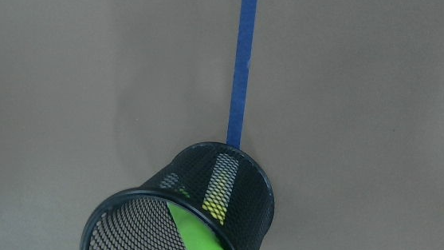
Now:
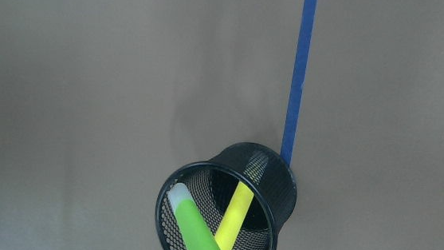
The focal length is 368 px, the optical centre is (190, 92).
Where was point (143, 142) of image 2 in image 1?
[61, 143]
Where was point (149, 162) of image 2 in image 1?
[70, 168]
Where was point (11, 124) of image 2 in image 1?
out of view
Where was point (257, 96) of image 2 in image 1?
[194, 79]
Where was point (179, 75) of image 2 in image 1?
[97, 57]
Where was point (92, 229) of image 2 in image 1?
[14, 249]
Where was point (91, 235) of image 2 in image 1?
out of view
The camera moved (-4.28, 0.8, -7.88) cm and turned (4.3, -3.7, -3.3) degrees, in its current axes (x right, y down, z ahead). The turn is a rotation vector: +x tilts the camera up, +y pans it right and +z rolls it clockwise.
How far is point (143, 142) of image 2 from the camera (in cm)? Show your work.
Match in image 1: (61, 143)
Lens distortion: small
Without the rotation = (61, 143) rotated by (-4.3, 3.7, 3.3) degrees = (82, 163)
Parallax in x = 82 - 143 = -61 px
Pixels from centre = 82 - 190 = -108 px
Depth = (focal length * move right - pixels from centre * move ahead) / parallax = (368 * (-4.28) - (-108) * (-7.88)) / (-61) = (-1575.04 - 851.04) / (-61) = -2426.08 / (-61) = 39.8 cm
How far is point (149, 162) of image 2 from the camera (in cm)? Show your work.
Match in image 1: (70, 168)
Lens distortion: small
Without the rotation = (70, 168) rotated by (-4.3, 3.7, 3.3) degrees = (89, 189)
Parallax in x = 89 - 149 = -60 px
Pixels from centre = 89 - 190 = -101 px
Depth = (focal length * move right - pixels from centre * move ahead) / parallax = (368 * (-4.28) - (-101) * (-7.88)) / (-60) = (-1575.04 - 795.88) / (-60) = -2370.92 / (-60) = 39.5 cm
